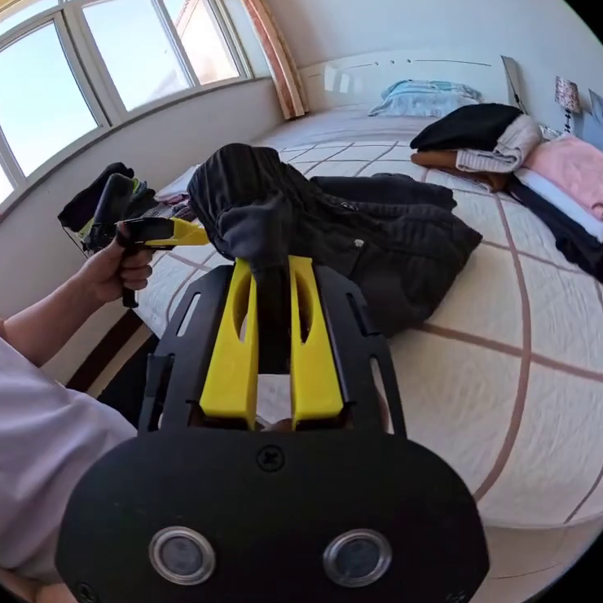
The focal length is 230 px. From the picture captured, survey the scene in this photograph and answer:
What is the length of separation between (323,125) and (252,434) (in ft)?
5.709

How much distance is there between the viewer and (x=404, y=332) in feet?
0.826

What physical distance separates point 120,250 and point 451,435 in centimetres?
41.3

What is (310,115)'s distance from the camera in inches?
67.25

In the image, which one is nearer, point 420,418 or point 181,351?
point 181,351

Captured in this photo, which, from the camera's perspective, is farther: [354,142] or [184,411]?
[354,142]

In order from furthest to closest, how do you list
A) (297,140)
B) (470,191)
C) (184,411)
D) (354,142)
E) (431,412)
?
(297,140) → (354,142) → (470,191) → (431,412) → (184,411)

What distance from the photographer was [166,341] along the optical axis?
0.237ft

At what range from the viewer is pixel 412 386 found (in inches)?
8.43

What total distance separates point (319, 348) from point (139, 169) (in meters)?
1.524

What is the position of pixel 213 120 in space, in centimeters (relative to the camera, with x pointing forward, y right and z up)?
(123.4, -60.2, 130.0)

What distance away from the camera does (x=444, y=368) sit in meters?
0.212

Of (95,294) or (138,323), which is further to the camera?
(138,323)

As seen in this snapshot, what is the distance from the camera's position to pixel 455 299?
0.839ft

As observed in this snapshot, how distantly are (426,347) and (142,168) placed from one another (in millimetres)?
1551

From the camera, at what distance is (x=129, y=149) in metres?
0.885

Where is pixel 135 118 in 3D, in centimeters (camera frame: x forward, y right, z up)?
(84.1, -96.3, 108.6)

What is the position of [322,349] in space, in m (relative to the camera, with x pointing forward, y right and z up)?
(0.078, 0.007, -0.016)

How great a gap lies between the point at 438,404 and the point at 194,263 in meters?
0.494

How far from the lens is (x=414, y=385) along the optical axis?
0.214m

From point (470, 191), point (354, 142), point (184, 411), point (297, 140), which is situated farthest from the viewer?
point (297, 140)

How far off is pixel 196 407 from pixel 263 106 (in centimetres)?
227.4

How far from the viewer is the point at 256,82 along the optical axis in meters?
1.385
